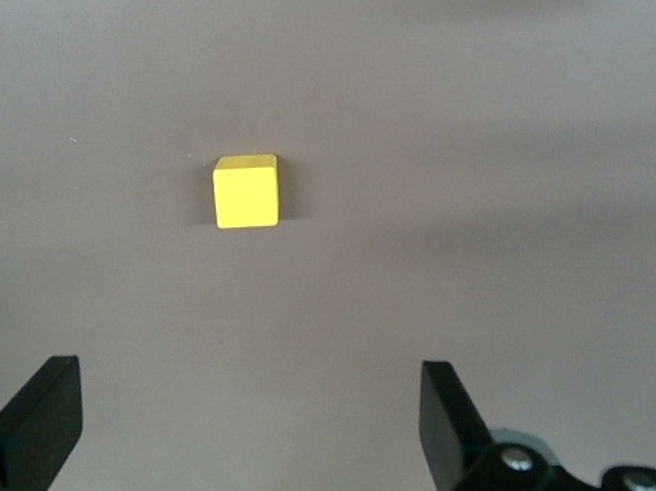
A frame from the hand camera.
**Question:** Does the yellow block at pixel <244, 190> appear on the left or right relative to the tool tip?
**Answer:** left

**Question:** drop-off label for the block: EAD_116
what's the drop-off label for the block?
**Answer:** The drop-off label is EAD_116.

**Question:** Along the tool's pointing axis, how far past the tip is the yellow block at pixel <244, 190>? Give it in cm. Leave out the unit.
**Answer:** 30.2

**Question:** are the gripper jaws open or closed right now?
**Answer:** The gripper jaws are open, with a wide gap between them.

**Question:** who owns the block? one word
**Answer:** Unknown

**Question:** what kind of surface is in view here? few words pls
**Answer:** plain smooth grey surface

